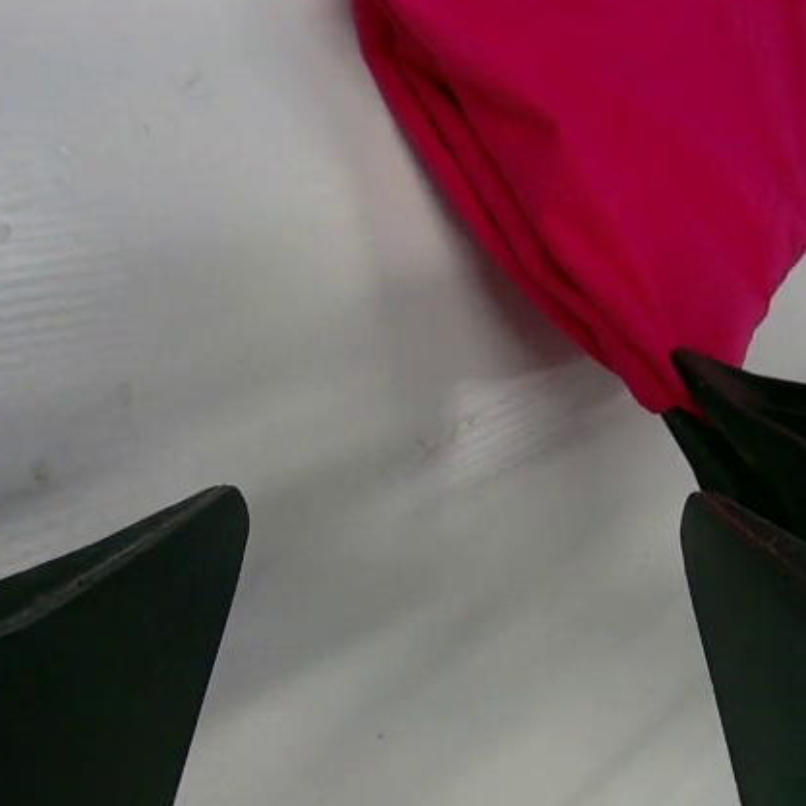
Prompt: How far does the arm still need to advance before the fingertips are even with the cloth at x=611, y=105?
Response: 0.200 m

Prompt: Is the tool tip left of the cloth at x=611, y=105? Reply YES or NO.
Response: YES

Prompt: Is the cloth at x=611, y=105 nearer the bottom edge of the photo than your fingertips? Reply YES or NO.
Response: NO

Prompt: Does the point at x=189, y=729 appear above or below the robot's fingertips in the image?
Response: below

